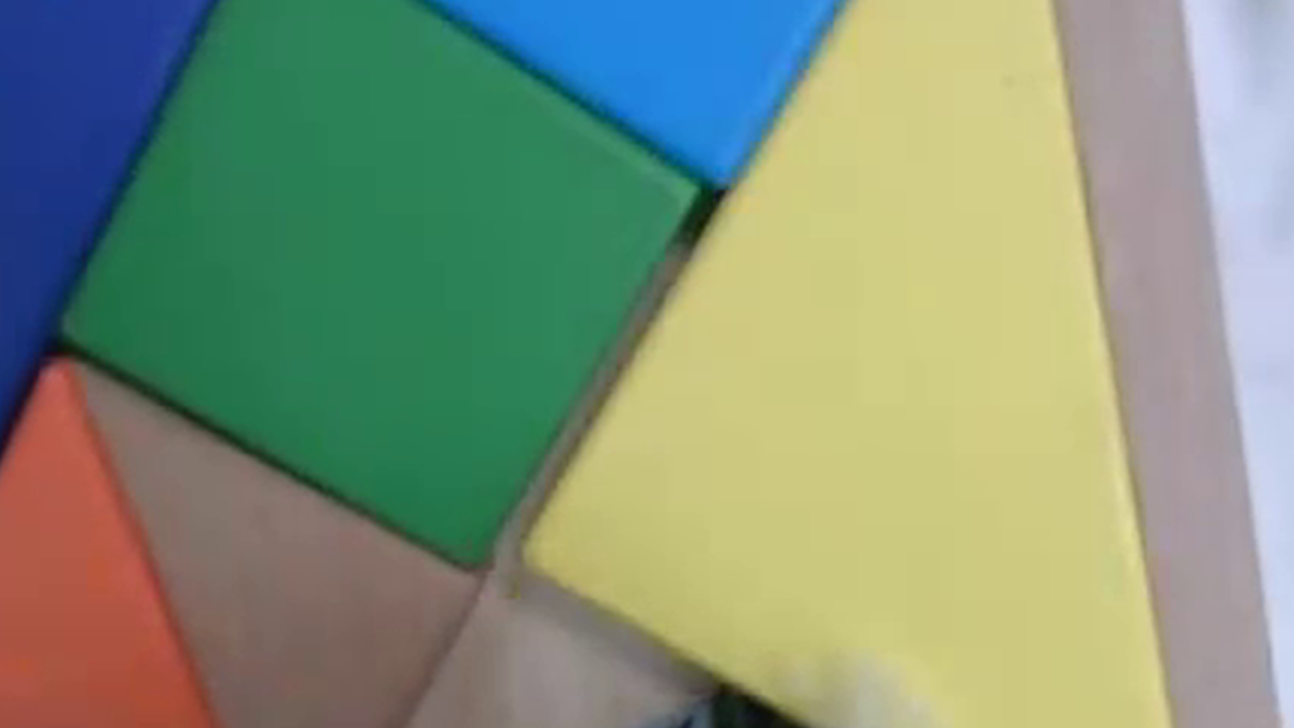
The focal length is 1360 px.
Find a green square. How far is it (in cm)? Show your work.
Location: (377, 248)
Opposite edges: (161, 120), (593, 371)
Size in pixels = sqrt((593 - 161)^2 + (371 - 120)^2) = 500 px
Actual size ≈ 3.5 cm
Distance = focal length * actual size / size in pixels = 1360 * 3.5 / 500 = 9.5 cm
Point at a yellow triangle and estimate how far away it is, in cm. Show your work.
Location: (847, 485)
Opposite edges: (582, 445), (1108, 359)
Size in pixels = sqrt((1108 - 582)^2 + (445 - 359)^2) = 533 px
Actual size ≈ 4.3 cm
Distance = focal length * actual size / size in pixels = 1360 * 4.3 / 533 = 11.0 cm
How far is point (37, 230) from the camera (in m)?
0.100
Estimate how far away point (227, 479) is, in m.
0.107
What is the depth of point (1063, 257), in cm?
10.6
